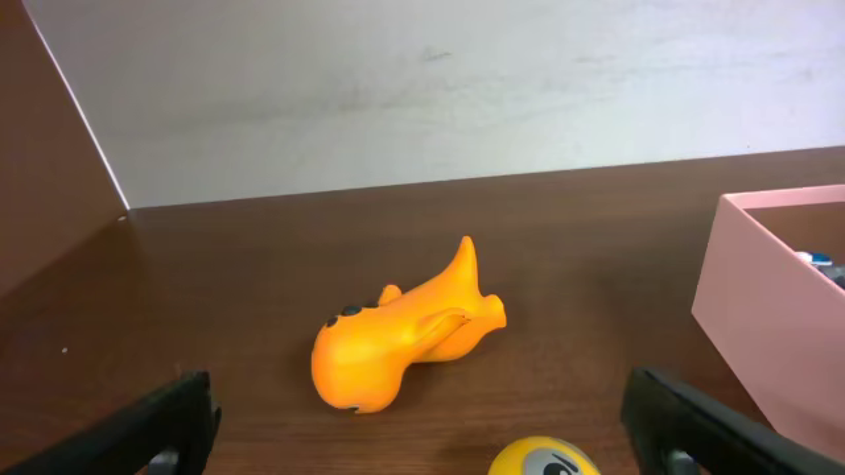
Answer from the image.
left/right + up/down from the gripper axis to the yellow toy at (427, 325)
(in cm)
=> right: 0.2 cm, down: 10.3 cm
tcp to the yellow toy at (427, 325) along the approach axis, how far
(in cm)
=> 15.8 cm
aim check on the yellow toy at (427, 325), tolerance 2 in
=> no
